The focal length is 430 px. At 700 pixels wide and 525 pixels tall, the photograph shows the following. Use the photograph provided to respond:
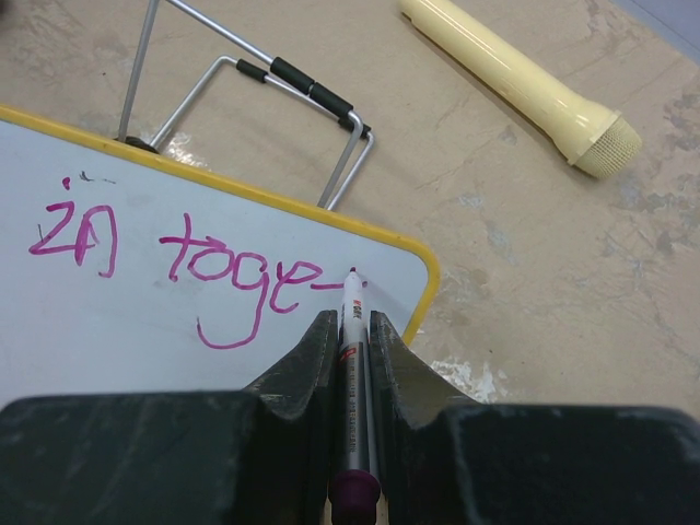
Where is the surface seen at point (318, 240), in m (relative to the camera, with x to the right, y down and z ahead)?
(-0.019, -0.014, 0.203)

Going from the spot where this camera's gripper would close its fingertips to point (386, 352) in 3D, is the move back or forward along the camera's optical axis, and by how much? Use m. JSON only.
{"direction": "back", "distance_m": 0.046}

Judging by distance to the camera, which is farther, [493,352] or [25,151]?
[493,352]

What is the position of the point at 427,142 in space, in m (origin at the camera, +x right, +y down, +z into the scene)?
(0.056, -0.104, 0.353)

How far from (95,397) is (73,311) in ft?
0.724

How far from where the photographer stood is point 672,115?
369 mm

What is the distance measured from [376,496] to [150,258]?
0.167m

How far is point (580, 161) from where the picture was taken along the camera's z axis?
33.0 cm

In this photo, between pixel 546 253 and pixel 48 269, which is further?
pixel 546 253

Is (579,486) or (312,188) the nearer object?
(579,486)

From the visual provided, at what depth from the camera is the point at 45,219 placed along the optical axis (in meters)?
0.197

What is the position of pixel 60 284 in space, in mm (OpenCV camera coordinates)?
(-147, 8, 210)

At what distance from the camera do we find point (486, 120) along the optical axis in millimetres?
360

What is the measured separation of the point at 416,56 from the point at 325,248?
0.818 feet

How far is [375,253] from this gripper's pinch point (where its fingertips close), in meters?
0.063

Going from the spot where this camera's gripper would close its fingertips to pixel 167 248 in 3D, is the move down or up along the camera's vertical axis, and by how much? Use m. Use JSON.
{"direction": "up", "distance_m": 0.028}

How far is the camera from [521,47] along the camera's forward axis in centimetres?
37.7

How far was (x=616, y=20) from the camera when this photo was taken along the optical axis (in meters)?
0.388

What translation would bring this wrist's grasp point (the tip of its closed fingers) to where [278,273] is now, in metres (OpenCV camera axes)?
(-0.038, -0.016, 0.060)

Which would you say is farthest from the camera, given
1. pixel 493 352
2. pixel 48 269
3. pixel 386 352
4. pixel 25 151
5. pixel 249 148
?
pixel 249 148

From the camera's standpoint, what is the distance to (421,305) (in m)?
0.216

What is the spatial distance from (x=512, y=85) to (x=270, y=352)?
27.7 cm

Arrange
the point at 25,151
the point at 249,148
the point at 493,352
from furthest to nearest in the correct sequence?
the point at 249,148 > the point at 493,352 > the point at 25,151

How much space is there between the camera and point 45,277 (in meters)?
0.209

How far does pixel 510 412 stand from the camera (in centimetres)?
3.3

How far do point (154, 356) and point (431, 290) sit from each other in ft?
0.488
